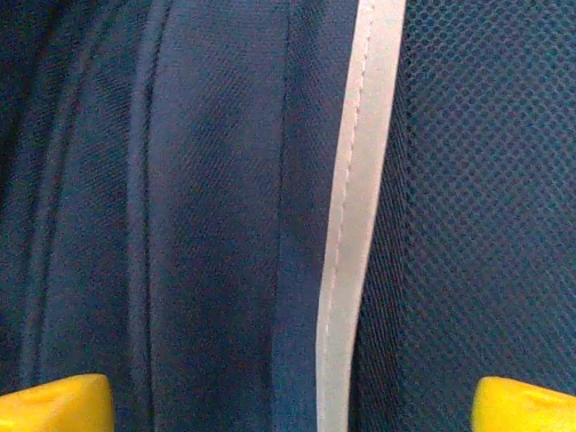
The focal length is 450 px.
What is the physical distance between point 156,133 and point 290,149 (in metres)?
0.029

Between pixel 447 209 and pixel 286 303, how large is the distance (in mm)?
41

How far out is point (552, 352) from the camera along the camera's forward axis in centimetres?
9.8

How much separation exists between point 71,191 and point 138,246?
22 millimetres

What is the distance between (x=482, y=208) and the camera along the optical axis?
0.099m

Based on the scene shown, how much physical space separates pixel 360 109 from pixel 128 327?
67mm

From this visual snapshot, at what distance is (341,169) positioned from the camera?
0.089 meters

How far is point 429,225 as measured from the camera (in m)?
0.099

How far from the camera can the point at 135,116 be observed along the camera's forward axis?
0.322 ft

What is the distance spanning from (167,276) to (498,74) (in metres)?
0.086

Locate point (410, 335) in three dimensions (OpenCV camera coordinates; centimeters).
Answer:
(2.7, 2.6, 9.7)

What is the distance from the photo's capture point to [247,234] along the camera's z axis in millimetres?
99

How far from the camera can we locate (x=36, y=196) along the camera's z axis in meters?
0.102

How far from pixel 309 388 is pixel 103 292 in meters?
0.050

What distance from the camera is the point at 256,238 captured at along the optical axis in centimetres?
9.9

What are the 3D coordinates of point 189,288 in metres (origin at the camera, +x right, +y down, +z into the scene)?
(-0.021, 0.016, 0.096)

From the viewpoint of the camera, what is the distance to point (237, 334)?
0.098m

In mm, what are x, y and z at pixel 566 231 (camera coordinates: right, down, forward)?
(63, 3, 99)
